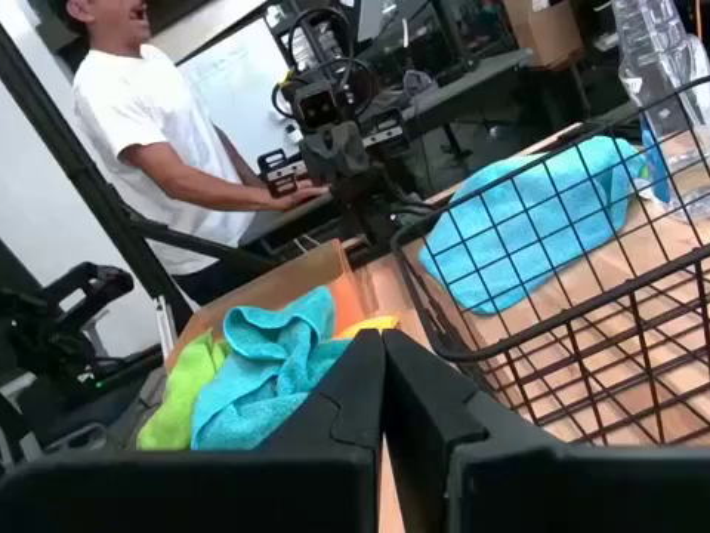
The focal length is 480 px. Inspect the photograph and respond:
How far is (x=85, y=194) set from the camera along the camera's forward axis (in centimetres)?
70.6

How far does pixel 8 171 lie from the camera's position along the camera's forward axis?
2791 millimetres

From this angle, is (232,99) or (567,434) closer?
(567,434)

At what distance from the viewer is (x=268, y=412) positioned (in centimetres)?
41.7

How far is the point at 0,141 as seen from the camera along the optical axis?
2770 mm

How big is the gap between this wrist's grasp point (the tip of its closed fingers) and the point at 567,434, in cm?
24.8

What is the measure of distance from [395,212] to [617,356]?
18.37 inches

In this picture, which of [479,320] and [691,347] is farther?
[479,320]

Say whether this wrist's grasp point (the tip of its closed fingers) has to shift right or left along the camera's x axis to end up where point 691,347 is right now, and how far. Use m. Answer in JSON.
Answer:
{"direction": "right", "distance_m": 0.212}

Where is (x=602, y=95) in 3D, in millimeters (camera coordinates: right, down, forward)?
(1429, -988, 2801)

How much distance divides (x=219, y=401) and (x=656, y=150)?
458 mm

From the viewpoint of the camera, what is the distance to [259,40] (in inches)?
139.27

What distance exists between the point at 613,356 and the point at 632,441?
0.255 ft

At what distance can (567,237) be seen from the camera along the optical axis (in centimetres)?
50.4

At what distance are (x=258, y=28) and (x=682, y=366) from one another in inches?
150.30

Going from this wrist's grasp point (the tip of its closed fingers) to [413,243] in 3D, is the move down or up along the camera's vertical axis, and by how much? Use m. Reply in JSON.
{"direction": "up", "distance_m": 0.054}

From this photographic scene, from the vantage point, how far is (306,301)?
527 mm

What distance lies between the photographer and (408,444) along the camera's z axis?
8.1cm

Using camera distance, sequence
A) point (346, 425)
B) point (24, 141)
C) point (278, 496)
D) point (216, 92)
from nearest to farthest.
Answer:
point (278, 496), point (346, 425), point (24, 141), point (216, 92)

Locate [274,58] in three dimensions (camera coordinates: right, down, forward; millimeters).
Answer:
(-601, -1543, 3541)

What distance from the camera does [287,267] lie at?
0.75 meters

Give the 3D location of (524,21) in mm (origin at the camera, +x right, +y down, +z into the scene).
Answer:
(834, -1209, 2382)

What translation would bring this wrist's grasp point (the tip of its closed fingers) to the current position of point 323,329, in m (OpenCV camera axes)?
(-0.042, 0.048, 0.404)

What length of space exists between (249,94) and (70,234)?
1.60 m

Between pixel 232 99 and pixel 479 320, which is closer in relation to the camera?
pixel 479 320

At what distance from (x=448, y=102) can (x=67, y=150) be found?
30.69 inches

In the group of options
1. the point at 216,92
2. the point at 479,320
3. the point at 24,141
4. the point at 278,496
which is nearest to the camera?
the point at 278,496
